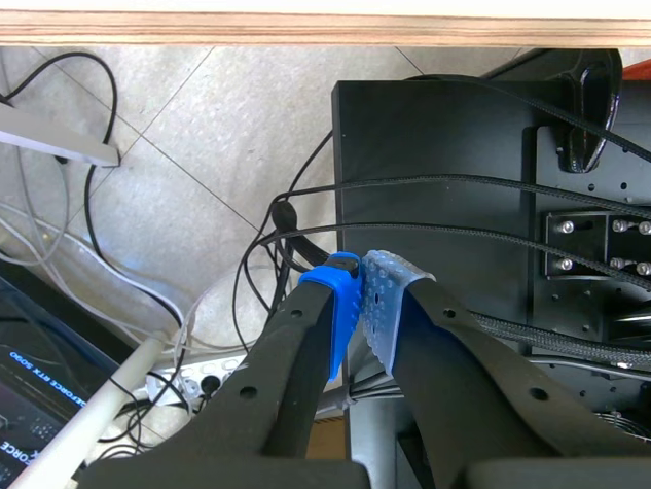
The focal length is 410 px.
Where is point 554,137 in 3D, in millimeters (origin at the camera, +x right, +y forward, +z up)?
(183, 320, 85)

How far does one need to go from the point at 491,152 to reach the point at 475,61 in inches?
24.54

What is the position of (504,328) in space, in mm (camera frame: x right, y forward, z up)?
(135, 301, -64)

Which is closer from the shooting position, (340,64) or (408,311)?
(408,311)

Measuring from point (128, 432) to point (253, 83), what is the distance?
2.393 feet

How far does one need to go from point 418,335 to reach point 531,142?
0.290 m

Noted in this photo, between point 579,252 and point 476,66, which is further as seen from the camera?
point 476,66

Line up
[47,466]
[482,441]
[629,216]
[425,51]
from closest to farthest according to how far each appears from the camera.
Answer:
[482,441]
[629,216]
[47,466]
[425,51]

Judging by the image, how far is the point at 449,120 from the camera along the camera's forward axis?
31.5cm

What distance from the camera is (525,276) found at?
0.336 meters

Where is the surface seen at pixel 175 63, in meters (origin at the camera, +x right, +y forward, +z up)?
(-0.285, 0.773, 0.344)

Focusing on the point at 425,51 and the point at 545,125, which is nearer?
the point at 545,125

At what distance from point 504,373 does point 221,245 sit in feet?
2.592

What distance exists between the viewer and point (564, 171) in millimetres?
325

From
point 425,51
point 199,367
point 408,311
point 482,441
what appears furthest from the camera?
point 425,51

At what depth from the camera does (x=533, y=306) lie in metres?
0.334

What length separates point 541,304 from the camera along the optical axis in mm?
334

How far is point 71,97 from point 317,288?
863 millimetres

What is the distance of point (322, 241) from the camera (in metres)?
0.780

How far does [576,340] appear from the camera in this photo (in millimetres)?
301

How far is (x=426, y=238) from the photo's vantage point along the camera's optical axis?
12.71 inches

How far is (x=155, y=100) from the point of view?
77.7 centimetres

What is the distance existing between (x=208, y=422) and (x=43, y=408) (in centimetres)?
88.1
